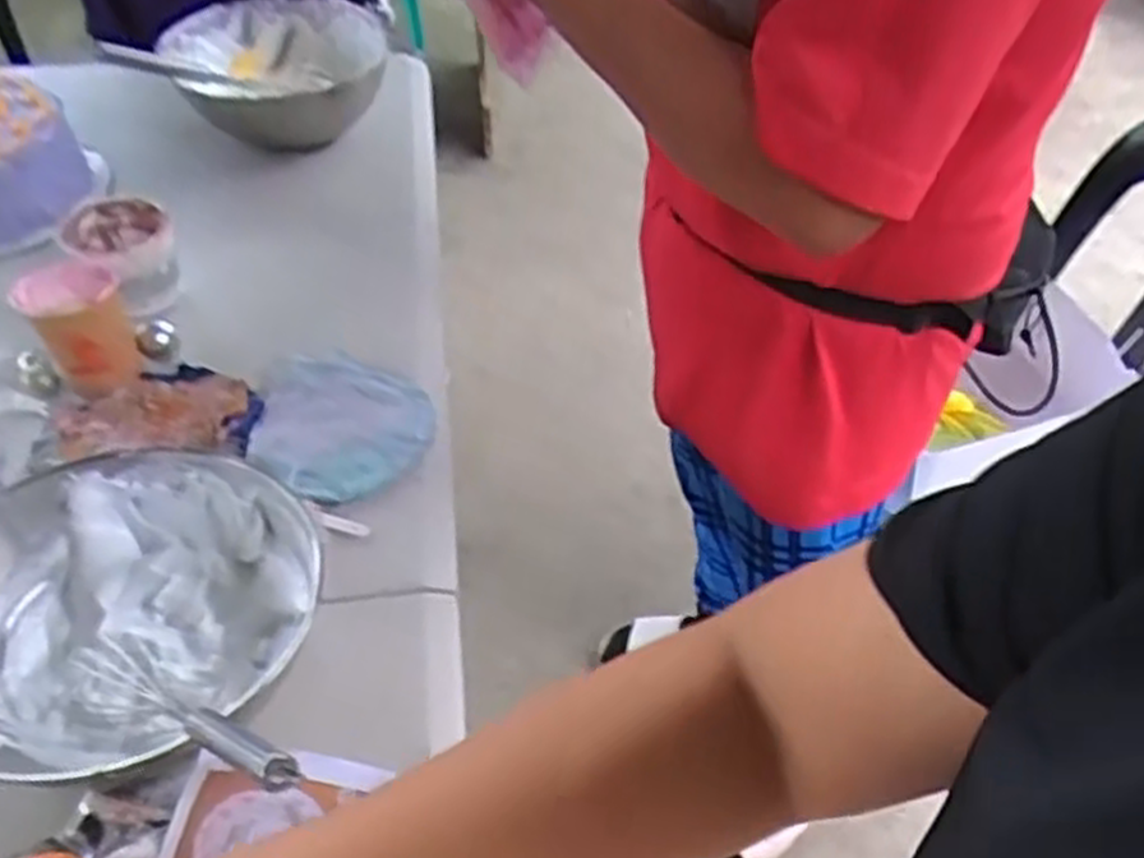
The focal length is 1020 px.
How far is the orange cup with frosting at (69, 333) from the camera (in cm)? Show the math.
Edge pixels: (50, 263), (114, 391)
Actual size ≈ 12.0 cm
Size in pixels = √((114 - 50)² + (391 - 263)²) = 143 px
Distance = focal length · actual size / size in pixels = 1020 · 12.0 / 143 = 85.6 cm
